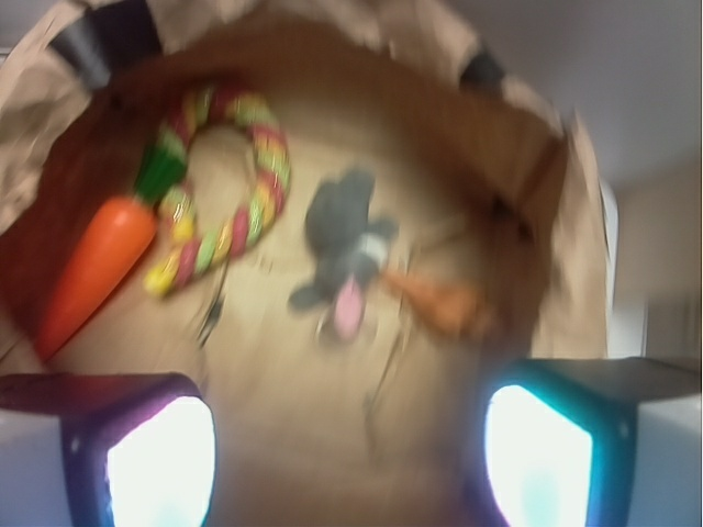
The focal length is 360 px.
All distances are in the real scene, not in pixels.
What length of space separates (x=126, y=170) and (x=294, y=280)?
112 millimetres

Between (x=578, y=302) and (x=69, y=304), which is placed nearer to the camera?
(x=578, y=302)

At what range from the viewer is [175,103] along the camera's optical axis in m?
0.203

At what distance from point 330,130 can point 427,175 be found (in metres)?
0.067

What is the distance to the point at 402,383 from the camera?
0.208m

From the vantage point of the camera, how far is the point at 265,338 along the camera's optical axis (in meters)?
0.203

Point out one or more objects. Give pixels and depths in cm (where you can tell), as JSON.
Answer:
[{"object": "rope ring", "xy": [224, 187]}, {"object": "gray animal", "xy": [344, 243], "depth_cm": 19.0}]

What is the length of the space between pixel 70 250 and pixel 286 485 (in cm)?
16.6

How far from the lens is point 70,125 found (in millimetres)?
126

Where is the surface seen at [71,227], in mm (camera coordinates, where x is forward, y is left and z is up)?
(179, 135, 21)

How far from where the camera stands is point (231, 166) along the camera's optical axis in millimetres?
218

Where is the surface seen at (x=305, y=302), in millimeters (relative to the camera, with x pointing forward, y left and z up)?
(210, 16, -19)

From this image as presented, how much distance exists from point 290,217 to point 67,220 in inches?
4.61

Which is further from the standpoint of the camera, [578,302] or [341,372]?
[341,372]

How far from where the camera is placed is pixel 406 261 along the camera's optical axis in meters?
0.222

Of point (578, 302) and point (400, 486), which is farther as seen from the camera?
point (400, 486)

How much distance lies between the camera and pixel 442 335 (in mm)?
212

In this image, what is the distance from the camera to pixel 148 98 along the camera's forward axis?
0.195 m
